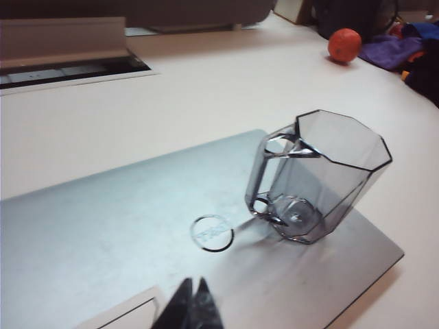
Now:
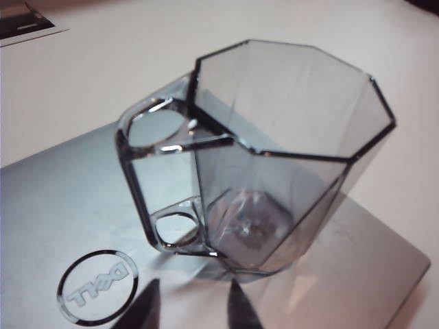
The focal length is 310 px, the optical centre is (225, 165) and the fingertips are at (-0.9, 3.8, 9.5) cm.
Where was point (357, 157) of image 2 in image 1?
[374, 171]
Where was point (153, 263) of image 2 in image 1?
[240, 227]
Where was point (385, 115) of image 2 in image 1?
[387, 155]
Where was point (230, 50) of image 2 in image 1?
[311, 113]
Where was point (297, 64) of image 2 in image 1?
[342, 124]
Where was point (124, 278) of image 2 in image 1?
[226, 231]
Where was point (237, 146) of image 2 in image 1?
[322, 157]
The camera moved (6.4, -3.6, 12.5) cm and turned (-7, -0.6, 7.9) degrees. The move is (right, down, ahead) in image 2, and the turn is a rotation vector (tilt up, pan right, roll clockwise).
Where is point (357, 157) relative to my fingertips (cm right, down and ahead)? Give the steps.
Match in image 1: (374, 171)
Lens distortion: small
With the camera's turn undone = (374, 171) rotated by (7, 0.6, -7.9) degrees = (376, 112)
Disparity in y = 112 - 157 = -45 px
Pixels from centre = 112 - 165 = -53 px
Depth = (focal length * move down - pixels from centre * move ahead) / disparity = (310 * (-3.6) - (-53) * 12.5) / (-45) = (-1116 - (-662.5)) / (-45) = -453.5 / (-45) = 10.1 cm
Right of the camera = (x - centre x) * depth / focal length = (357 - 225) * 10.1 / 310 = 4.3 cm
Down from the camera = (y - centre y) * depth / focal length = (157 - 165) * 10.1 / 310 = -0.3 cm
Offset = (right, down, depth) - fingertips = (4.3, -0.3, 10.1) - (-0.9, 3.8, 9.5) = (5.2, -4.1, 0.6) cm
Between the fingers? no
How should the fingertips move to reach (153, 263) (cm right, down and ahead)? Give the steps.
Match in image 1: (240, 227)
Lens distortion: small
With the camera's turn undone = (240, 227) rotated by (7, 0.6, -7.9) degrees = (249, 186)
Disparity in x = 249 - 153 = 96 px
Pixels from centre = 249 - 225 = 24 px
Depth = (focal length * move right - pixels from centre * move ahead) / disparity = (310 * 6.4 - 24 * 12.5) / 96 = (1984 - 300) / 96 = 1684 / 96 = 17.5 cm
Right of the camera = (x - centre x) * depth / focal length = (153 - 225) * 17.5 / 310 = -4.1 cm
Down from the camera = (y - centre y) * depth / focal length = (263 - 165) * 17.5 / 310 = 5.5 cm
Offset = (right, down, depth) - fingertips = (-4.1, 5.5, 17.5) - (-0.9, 3.8, 9.5) = (-3.2, 1.7, 8.0) cm
Between the fingers? no
